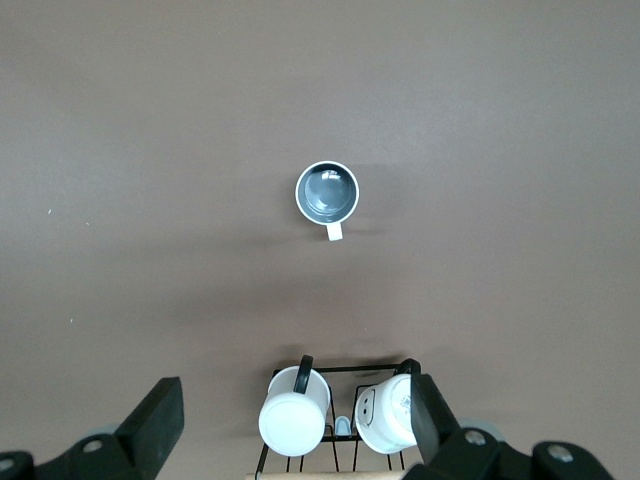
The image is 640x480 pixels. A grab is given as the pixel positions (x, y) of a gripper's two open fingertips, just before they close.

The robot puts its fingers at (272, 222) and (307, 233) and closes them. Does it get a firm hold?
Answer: No

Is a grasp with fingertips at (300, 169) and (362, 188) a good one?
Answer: Yes

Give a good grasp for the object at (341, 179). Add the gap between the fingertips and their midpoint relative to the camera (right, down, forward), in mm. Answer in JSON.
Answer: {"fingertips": [[292, 200], [347, 222]], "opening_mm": 87, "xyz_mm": [-4, -44, 564]}

